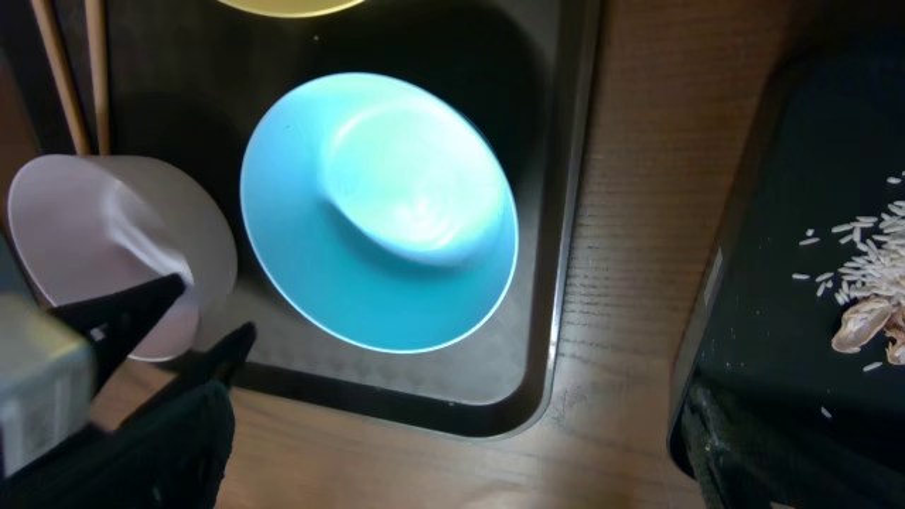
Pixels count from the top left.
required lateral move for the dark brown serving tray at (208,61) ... left
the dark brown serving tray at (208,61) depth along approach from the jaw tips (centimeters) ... 16.9
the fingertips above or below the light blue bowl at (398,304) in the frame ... below
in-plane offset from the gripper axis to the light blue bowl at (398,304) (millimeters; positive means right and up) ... [-26, -47]
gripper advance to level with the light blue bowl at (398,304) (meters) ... 0.124
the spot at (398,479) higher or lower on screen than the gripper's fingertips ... lower
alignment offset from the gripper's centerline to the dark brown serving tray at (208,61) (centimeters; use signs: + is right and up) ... [-11.9, 6.4]
